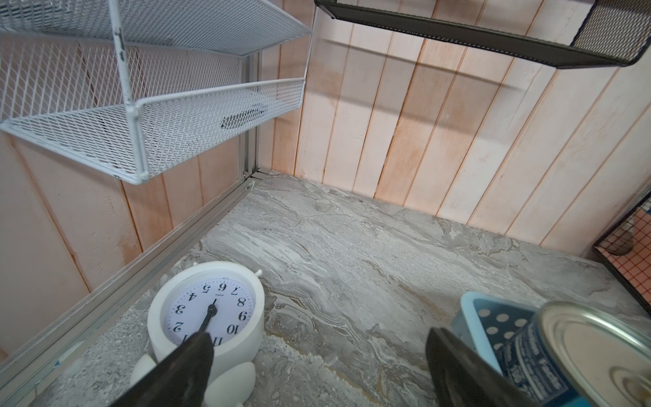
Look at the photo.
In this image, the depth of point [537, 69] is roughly 0.35 metres.
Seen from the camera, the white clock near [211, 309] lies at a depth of 0.19 metres.
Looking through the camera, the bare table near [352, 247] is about 0.33 metres away.
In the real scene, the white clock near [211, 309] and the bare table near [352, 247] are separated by 0.20 metres, point to point.
